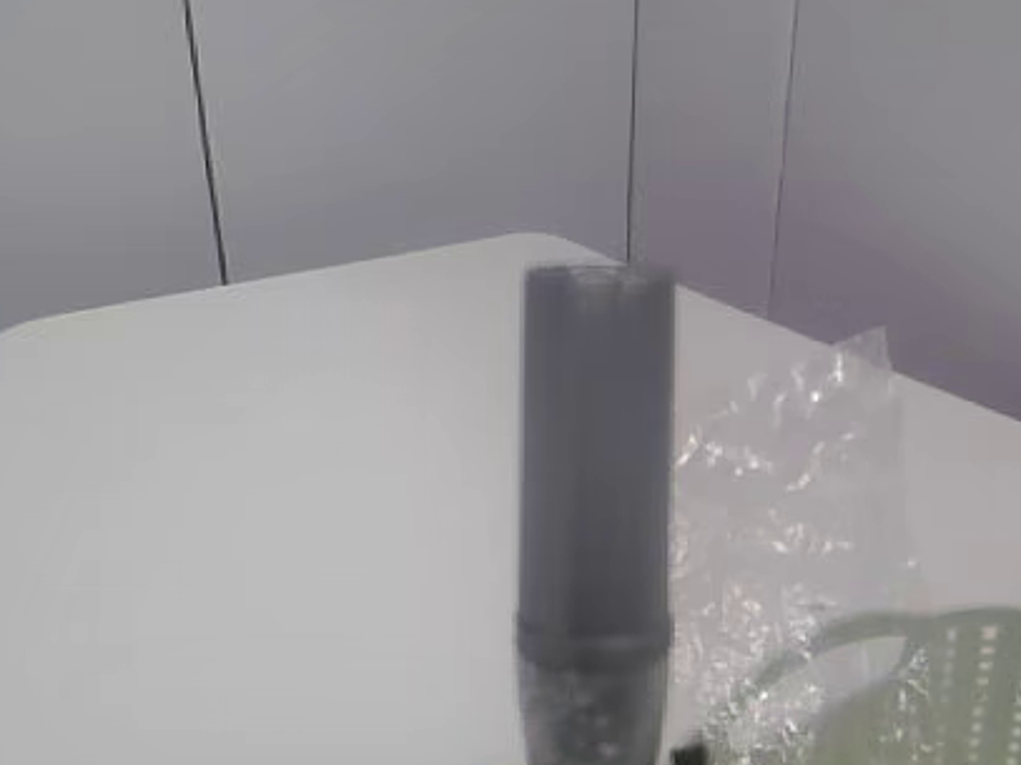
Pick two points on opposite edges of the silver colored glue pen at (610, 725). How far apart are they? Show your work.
Actual size ~ 1.2 cm
Opposite edges: (523, 724), (661, 726)
Apparent size = sqrt((661 - 523)**2 + (726 - 724)**2) = 138 px
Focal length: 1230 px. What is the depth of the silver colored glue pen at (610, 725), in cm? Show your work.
Distance = focal length * actual size / apparent size = 1230 * 1.2 / 138 = 10.7 cm
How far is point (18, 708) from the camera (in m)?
0.45
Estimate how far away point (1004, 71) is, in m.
0.69
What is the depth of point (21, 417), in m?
0.67
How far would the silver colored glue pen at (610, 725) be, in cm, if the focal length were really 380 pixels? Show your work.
Distance = focal length * actual size / apparent size = 380 * 1.2 / 138 = 3.3 cm
